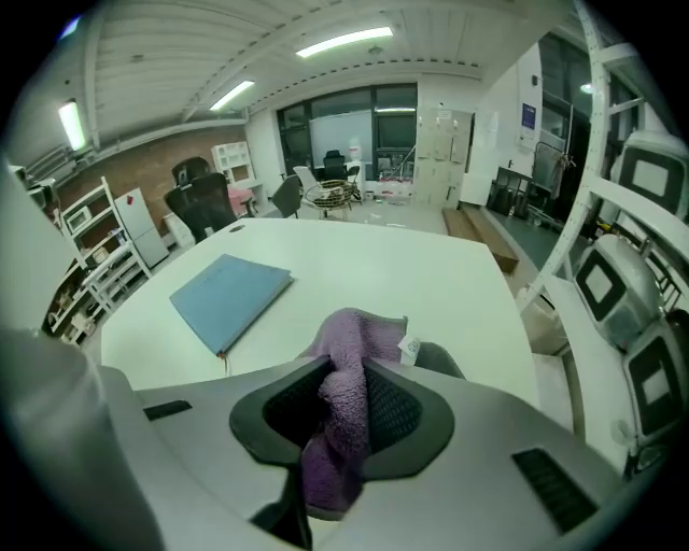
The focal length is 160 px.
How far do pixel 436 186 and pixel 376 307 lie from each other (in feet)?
10.775

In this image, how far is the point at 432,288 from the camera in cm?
21.2

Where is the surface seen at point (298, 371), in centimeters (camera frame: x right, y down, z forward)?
(-2.6, 5.1, 7.9)

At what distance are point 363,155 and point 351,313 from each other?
13.529 ft

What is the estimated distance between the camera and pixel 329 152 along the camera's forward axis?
9.966 feet

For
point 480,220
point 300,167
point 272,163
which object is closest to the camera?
point 300,167

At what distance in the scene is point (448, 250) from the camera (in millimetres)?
283

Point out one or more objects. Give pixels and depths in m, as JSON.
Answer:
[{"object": "blue notebook", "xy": [233, 296], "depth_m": 0.208}, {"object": "bunched purple cloth", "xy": [359, 336], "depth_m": 0.105}, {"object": "white table", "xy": [432, 279], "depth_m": 0.227}]

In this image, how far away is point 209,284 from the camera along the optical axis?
0.234 meters

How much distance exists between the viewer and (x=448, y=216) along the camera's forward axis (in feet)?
7.462

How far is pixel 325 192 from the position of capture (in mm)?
1765

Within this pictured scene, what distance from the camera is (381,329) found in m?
0.116

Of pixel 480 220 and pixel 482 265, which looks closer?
pixel 482 265

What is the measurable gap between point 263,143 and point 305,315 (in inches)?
205.46

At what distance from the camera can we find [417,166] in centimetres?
245.8

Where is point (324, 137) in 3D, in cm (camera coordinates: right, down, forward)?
(-52.9, -336.7, 316.1)

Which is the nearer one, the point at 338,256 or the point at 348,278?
the point at 348,278

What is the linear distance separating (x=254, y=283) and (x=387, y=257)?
0.720 ft
